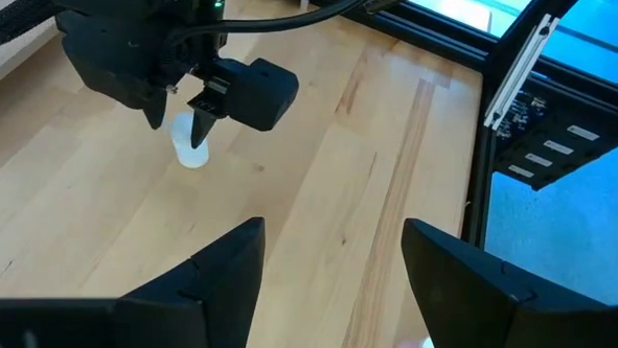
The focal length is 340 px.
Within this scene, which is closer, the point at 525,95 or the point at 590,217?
the point at 525,95

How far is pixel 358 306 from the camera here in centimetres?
32.9

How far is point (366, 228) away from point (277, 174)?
0.115 m

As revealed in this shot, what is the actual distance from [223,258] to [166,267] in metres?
0.271

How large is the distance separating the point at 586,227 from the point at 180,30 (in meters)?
1.798

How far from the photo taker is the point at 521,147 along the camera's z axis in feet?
1.974

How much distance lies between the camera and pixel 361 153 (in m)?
0.416

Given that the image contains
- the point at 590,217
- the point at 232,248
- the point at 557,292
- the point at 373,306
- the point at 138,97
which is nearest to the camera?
the point at 557,292

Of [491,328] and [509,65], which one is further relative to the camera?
[509,65]

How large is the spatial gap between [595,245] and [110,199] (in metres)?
1.784

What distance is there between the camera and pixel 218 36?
251 millimetres

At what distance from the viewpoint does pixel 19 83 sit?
0.376 meters

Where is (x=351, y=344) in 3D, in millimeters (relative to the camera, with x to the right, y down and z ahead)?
(40, 158, 311)

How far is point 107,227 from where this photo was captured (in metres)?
0.320

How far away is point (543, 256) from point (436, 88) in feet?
3.985

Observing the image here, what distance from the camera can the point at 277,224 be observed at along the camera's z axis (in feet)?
1.159

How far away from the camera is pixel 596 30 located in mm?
656

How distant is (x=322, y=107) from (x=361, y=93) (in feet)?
0.209

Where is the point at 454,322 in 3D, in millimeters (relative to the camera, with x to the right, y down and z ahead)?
(33, 33, 76)

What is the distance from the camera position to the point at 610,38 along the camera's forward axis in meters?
0.649

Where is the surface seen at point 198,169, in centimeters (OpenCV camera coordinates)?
(-12.1, -0.5, 36.7)

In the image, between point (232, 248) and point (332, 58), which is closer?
point (232, 248)

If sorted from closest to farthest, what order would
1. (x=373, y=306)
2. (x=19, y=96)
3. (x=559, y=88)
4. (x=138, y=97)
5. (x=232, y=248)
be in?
(x=232, y=248), (x=138, y=97), (x=373, y=306), (x=19, y=96), (x=559, y=88)
